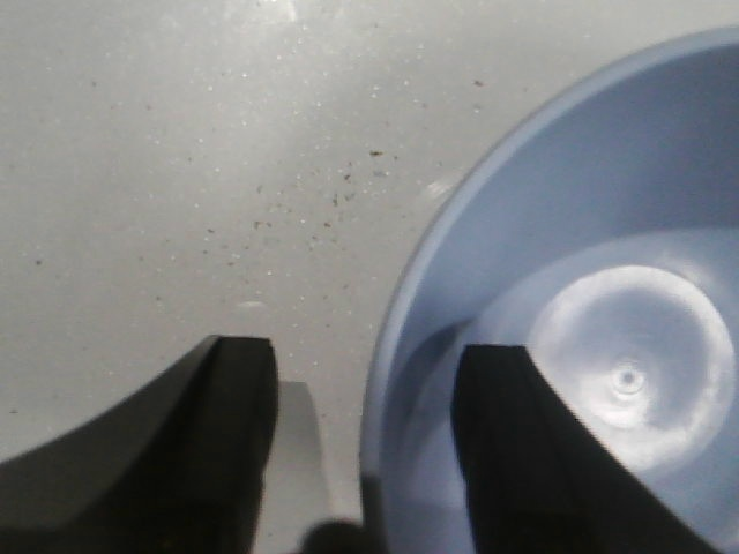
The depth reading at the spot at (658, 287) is 144 millimeters.
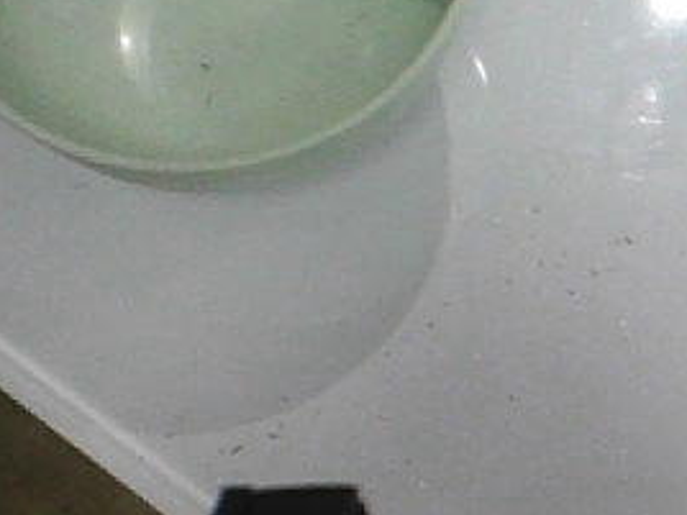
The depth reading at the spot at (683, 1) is 354 millimeters.
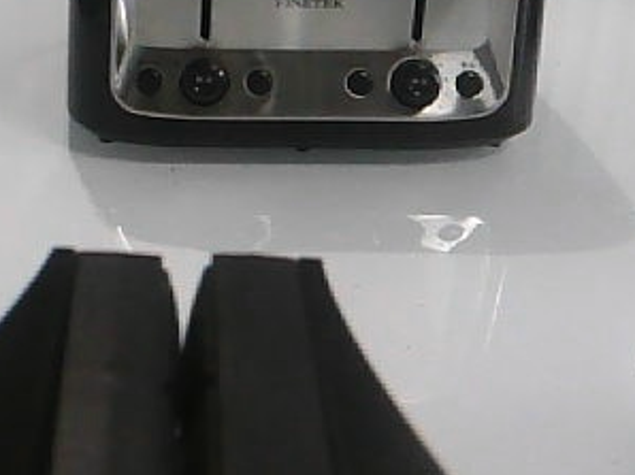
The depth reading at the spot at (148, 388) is 111 millimeters.
